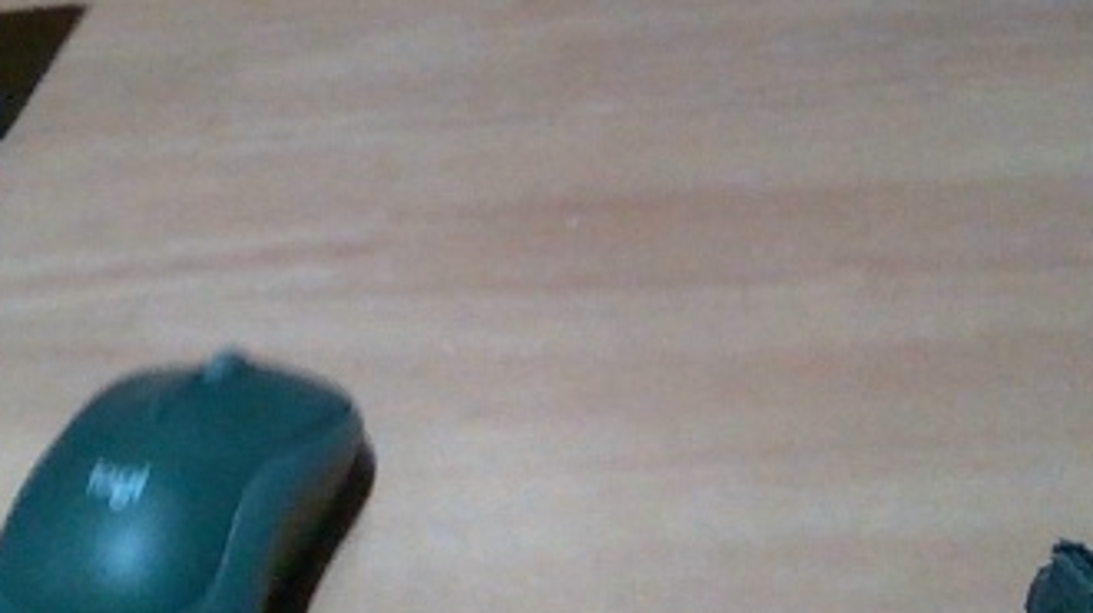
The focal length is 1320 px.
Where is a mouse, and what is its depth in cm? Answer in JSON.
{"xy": [170, 545], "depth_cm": 23.3}
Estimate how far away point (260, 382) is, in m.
0.28
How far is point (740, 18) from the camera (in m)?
0.47
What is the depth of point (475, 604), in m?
0.26
